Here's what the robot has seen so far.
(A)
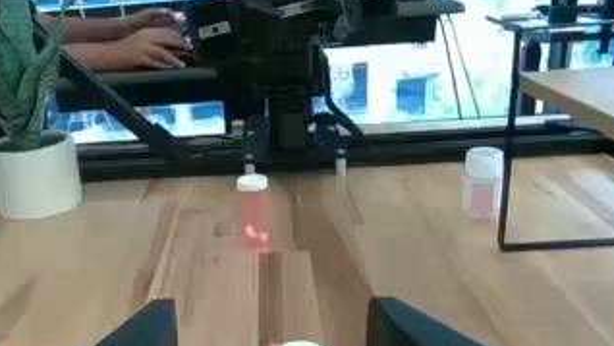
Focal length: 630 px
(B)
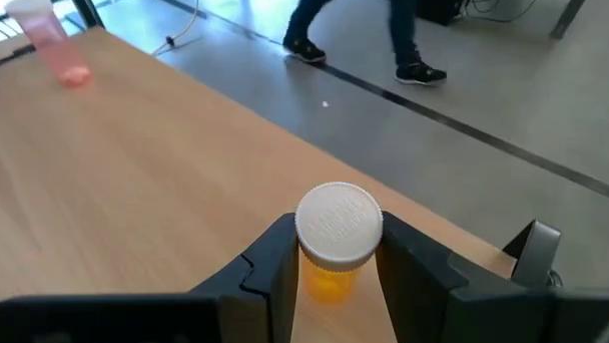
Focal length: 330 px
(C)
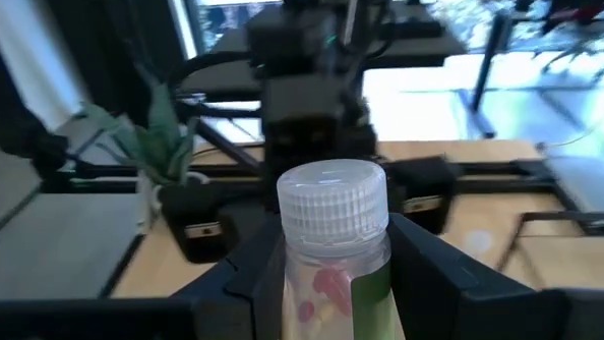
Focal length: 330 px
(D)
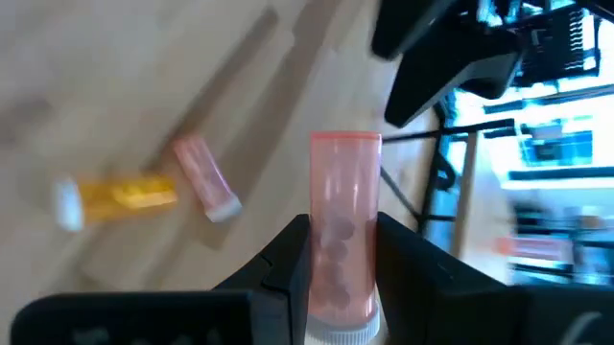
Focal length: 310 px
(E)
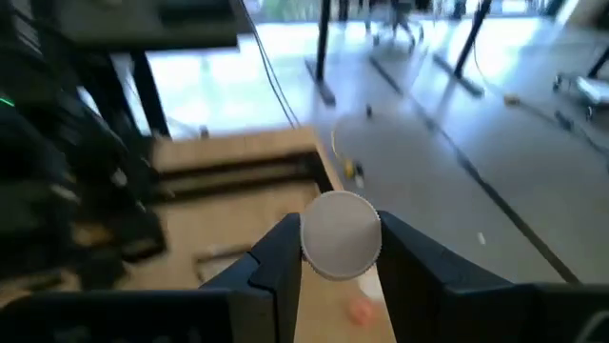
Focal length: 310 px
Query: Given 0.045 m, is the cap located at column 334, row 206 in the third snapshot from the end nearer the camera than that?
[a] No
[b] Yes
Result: [a]
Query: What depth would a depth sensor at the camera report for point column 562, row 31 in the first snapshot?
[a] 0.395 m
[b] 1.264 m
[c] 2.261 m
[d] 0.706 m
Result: [c]
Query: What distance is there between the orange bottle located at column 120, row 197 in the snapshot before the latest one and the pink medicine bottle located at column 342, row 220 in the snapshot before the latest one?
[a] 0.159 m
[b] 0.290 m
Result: [a]
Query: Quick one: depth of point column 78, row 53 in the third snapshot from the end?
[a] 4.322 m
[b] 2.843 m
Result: [b]
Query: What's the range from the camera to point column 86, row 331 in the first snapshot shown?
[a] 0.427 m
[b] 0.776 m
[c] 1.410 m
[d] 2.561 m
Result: [a]
